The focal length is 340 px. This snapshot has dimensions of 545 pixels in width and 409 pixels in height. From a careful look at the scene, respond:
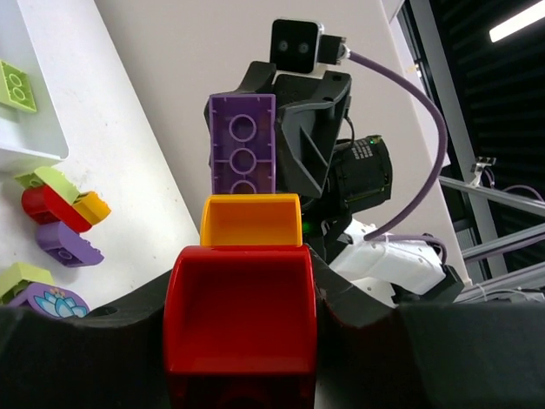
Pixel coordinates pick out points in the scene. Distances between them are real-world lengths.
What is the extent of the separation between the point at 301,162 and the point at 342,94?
0.213 ft

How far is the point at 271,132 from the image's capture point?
0.169 metres

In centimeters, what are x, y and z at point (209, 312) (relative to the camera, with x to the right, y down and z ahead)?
(-1.6, 2.7, 8.5)

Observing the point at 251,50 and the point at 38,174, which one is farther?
the point at 251,50

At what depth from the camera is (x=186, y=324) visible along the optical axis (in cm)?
8.2

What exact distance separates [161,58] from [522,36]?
274.5cm

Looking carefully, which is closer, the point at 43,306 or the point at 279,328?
the point at 279,328

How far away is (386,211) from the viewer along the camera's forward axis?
2.489 ft

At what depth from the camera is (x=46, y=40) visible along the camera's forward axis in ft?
1.584

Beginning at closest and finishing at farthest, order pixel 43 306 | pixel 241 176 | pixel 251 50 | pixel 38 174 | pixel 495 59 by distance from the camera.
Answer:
pixel 241 176, pixel 43 306, pixel 38 174, pixel 251 50, pixel 495 59

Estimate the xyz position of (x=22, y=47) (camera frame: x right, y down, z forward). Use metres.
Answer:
(-0.274, -0.172, 0.375)

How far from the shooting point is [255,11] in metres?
0.710

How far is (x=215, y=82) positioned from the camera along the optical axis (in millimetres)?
742

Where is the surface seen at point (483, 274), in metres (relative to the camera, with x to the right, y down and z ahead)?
(1.844, 0.610, 2.911)

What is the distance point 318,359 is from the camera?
78 mm

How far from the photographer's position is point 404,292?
1.604ft

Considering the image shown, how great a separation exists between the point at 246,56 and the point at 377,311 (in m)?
0.742

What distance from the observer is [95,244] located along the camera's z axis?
16.56 inches

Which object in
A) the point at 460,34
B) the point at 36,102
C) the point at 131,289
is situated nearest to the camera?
the point at 36,102

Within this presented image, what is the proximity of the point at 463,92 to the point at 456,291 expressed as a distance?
3.314m

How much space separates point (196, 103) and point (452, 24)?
314.0 centimetres

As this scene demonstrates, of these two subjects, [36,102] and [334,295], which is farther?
[36,102]

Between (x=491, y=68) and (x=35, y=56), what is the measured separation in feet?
10.879
